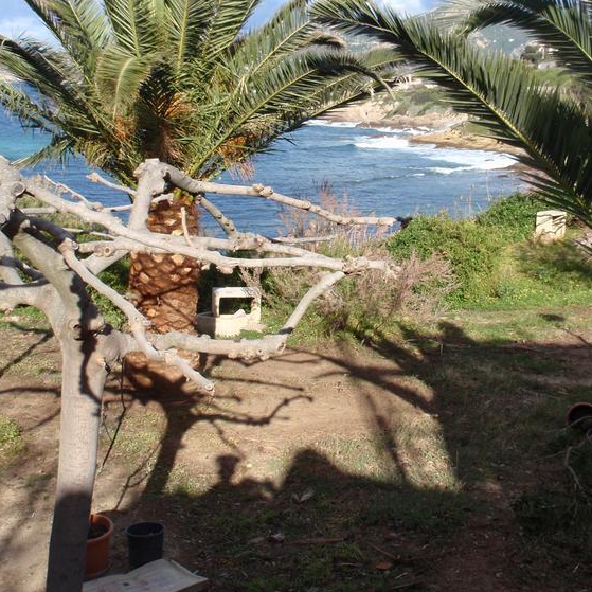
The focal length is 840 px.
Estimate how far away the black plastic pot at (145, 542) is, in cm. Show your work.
Endpoints: (143, 521), (142, 566)
Actual size ≈ 29.1 cm
Apparent size = √((143 - 142)² + (566 - 521)²) = 45 px
Depth = focal length · actual size / apparent size = 840 · 29.1 / 45 = 543.2 cm
